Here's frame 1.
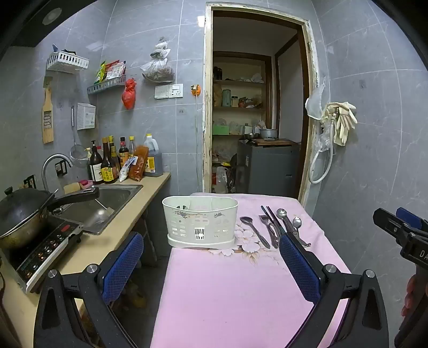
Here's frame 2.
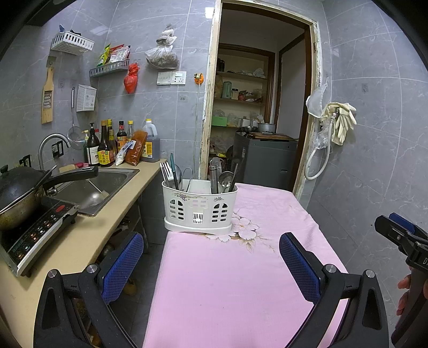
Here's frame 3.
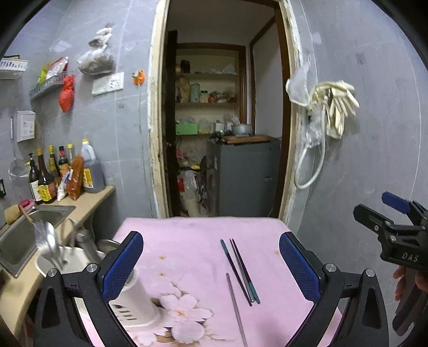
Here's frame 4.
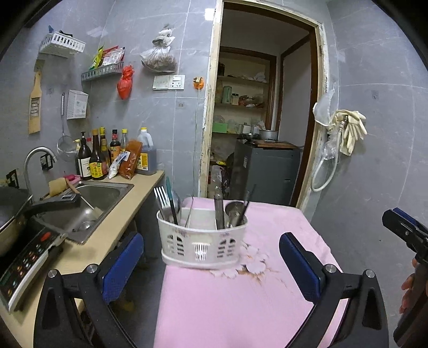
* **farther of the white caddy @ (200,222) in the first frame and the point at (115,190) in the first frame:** the point at (115,190) in the first frame
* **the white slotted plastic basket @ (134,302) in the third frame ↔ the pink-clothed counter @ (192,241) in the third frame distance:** 24 centimetres
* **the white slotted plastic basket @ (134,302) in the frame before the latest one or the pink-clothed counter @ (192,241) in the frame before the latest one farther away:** the pink-clothed counter
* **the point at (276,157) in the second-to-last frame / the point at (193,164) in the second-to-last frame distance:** 107 centimetres
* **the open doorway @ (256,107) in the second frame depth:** 207 centimetres
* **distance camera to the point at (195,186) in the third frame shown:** 170 centimetres
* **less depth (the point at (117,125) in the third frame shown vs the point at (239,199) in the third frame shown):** the point at (117,125) in the third frame shown
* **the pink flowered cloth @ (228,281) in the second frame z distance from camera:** 30 centimetres
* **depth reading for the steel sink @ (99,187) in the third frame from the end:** 72 centimetres
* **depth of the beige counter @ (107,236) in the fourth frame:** 38 centimetres
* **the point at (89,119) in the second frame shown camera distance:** 75 centimetres
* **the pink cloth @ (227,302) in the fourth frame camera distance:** 27 centimetres
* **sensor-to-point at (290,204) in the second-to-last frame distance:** 88 centimetres
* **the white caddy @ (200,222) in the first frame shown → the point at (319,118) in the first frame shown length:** 95 centimetres
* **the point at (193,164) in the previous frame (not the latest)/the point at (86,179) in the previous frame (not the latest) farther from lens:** the point at (193,164) in the previous frame (not the latest)
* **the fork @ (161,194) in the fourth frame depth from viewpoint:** 34 centimetres
